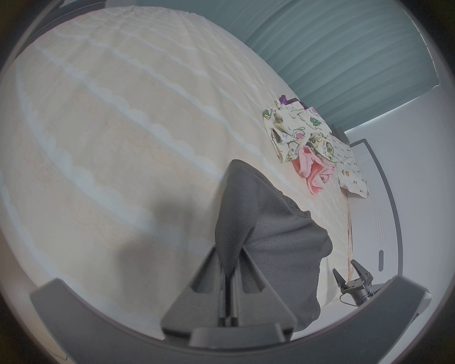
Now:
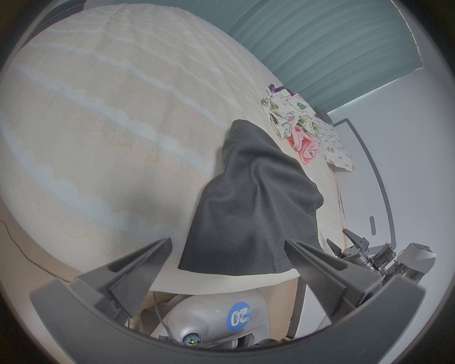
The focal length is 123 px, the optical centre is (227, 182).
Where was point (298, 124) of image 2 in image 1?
[308, 144]
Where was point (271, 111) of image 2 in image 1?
[274, 126]
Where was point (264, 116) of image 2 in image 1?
[263, 131]
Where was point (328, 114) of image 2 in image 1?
[345, 133]
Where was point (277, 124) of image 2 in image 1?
[280, 142]
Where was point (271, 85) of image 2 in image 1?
[283, 96]
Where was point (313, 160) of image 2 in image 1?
[324, 187]
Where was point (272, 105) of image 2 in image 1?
[276, 117]
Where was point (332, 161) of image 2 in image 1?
[345, 185]
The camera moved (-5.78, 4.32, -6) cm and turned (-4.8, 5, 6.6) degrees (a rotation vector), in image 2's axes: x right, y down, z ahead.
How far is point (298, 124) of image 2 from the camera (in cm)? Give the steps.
Same point in image 1: (308, 144)
Lens distortion: too large to triangulate
Depth by eye ≈ 33.7 cm
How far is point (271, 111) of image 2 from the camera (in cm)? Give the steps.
Same point in image 1: (274, 126)
Lens distortion: too large to triangulate
Depth by eye ≈ 30.0 cm
